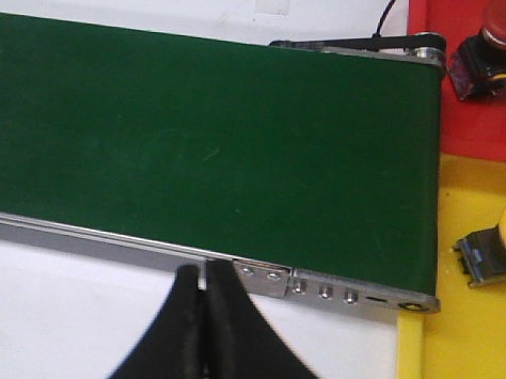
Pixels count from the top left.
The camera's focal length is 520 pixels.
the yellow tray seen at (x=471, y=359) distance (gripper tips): 11.2 inches.
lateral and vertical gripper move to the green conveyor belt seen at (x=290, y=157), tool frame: 2.0 inches to the right and 1.6 inches down.
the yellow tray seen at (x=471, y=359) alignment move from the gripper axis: 6.5 inches to the right and 6.3 inches down.
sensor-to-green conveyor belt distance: 12.7 inches.
